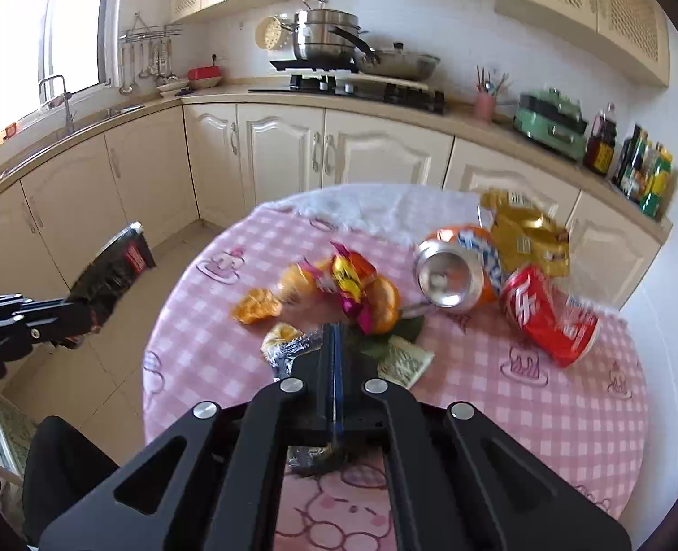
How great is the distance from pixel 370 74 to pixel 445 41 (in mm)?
482

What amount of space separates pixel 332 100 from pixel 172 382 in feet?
2.740

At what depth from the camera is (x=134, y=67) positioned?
953mm

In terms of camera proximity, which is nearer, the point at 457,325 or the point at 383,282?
the point at 383,282

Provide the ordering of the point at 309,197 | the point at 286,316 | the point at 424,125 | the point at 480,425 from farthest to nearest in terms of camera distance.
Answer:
the point at 424,125
the point at 309,197
the point at 286,316
the point at 480,425

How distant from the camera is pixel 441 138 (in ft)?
2.164

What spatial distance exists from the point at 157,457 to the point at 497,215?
0.350 metres

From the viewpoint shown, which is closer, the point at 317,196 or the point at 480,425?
the point at 480,425

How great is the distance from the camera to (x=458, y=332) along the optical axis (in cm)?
22.4

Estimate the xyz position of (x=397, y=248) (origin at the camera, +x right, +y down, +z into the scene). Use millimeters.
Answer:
(65, -30, 306)

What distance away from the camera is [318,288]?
21.6 cm

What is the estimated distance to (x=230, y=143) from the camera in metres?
1.016

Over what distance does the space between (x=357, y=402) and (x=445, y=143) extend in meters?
0.764

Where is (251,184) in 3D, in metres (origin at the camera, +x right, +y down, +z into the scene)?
(-0.374, -0.387, 1.103)

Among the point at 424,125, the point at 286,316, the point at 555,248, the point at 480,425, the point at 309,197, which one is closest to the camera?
the point at 480,425

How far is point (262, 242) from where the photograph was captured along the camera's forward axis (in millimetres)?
297

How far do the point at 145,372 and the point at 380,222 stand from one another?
303 millimetres

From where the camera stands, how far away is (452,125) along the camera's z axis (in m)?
0.618

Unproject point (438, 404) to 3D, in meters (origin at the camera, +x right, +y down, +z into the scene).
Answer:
(0.072, 0.094, 0.175)

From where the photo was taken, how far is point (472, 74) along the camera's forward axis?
859 millimetres

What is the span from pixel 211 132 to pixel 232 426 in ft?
4.230

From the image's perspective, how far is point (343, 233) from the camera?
31.9 cm

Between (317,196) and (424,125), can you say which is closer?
(317,196)
